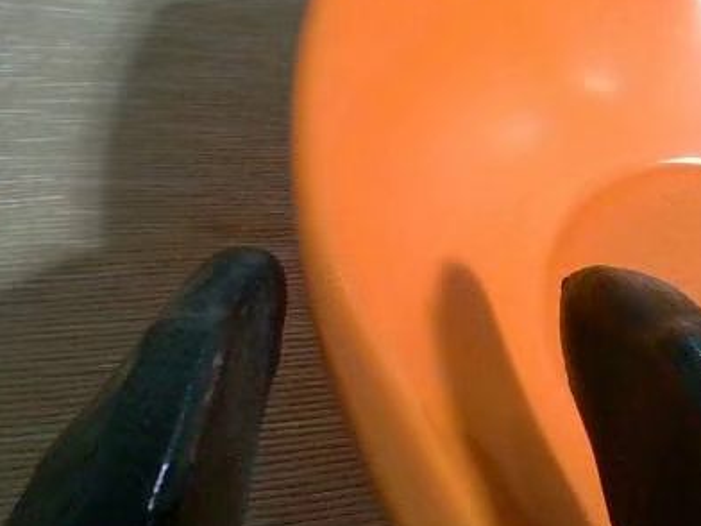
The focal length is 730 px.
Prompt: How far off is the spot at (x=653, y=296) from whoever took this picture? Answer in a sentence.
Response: The distance from the camera to the spot at (x=653, y=296) is 0.086 metres.

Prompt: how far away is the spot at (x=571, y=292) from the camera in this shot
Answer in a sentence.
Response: The camera depth at the spot at (x=571, y=292) is 0.099 metres.

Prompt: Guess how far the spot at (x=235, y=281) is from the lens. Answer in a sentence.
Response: In this image, the depth of the spot at (x=235, y=281) is roughly 0.090 metres.

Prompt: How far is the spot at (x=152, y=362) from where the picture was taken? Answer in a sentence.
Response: The distance between the lens and the spot at (x=152, y=362) is 0.072 metres.

